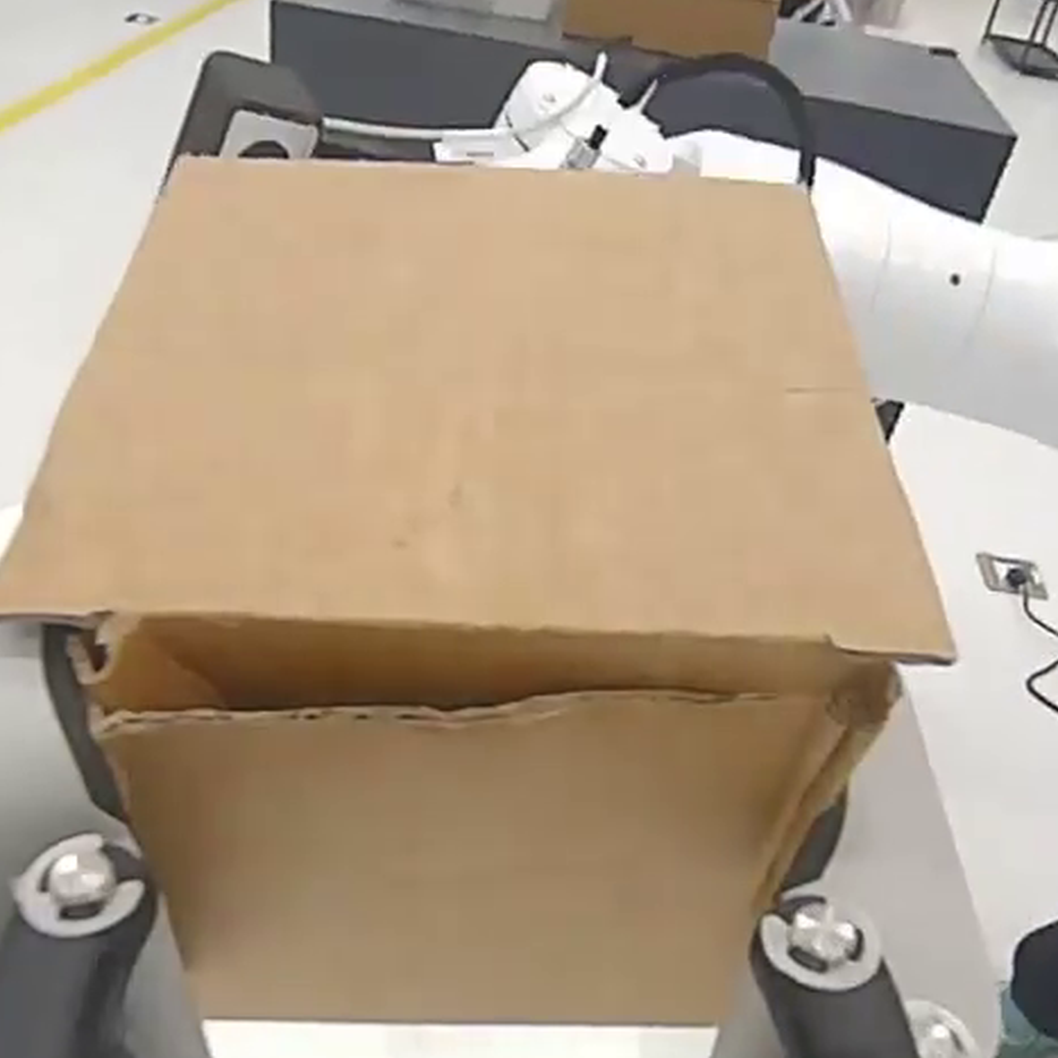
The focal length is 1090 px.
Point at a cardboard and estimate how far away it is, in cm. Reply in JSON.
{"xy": [479, 529], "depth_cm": 9.9}
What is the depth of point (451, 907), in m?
0.123
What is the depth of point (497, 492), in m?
0.102
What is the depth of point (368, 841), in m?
0.112
